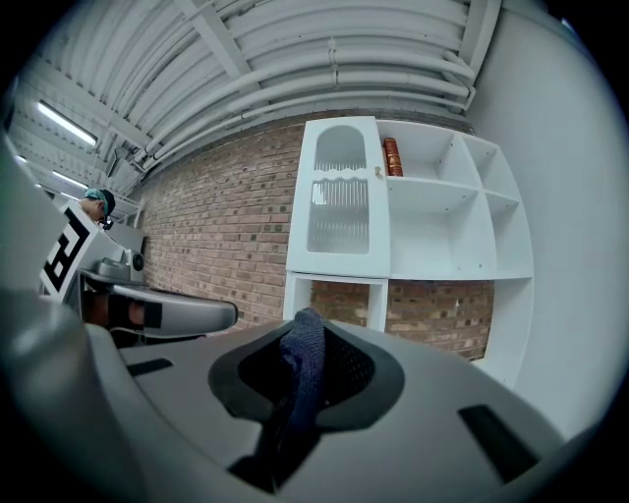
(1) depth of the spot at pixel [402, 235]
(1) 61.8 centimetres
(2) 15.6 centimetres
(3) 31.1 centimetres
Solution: (1)
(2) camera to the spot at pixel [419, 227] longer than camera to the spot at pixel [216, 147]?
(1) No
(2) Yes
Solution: (1)
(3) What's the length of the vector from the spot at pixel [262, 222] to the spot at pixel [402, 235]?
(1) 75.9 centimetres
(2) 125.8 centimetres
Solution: (1)
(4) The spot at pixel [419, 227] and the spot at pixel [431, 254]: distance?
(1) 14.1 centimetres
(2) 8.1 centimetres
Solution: (1)
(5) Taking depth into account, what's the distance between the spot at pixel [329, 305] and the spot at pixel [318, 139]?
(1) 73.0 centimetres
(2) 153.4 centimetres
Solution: (1)
